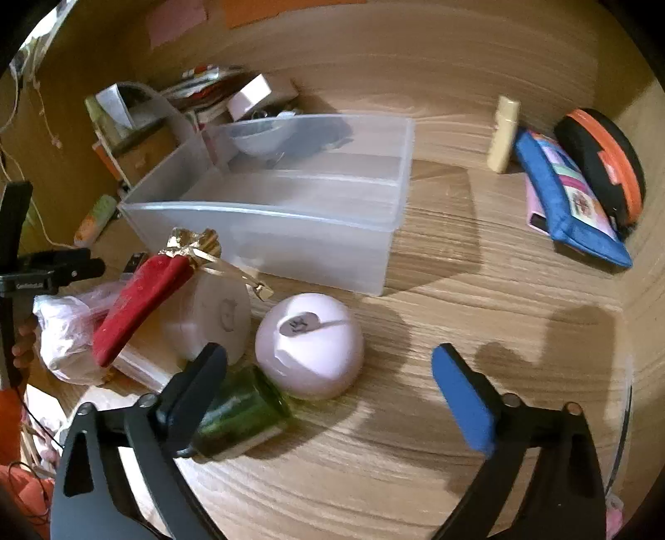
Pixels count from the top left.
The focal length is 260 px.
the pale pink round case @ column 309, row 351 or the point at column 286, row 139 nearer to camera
the pale pink round case @ column 309, row 351
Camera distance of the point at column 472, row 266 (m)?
roughly 0.18m
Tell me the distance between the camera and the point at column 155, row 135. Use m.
roughly 0.24m
